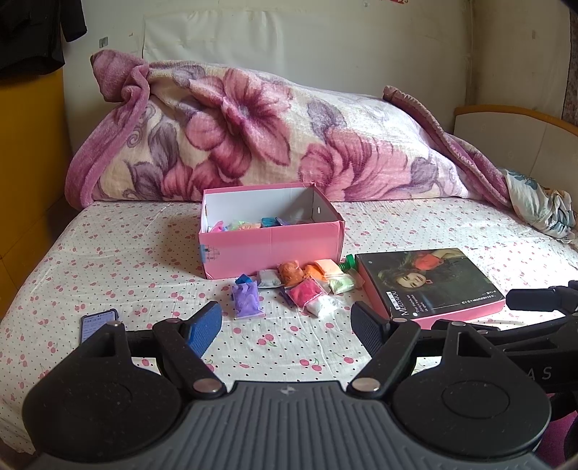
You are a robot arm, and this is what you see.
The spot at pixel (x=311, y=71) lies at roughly 1.225 metres from the camera.
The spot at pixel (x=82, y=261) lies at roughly 0.527 metres from the camera.
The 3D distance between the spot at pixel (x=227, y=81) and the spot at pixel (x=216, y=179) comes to 0.317 metres.
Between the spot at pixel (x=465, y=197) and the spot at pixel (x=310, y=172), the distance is 0.655 metres.
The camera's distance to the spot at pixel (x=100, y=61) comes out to 0.699 metres.
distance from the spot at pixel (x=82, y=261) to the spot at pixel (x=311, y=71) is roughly 1.335 metres
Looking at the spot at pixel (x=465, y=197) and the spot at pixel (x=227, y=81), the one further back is the spot at pixel (x=465, y=197).
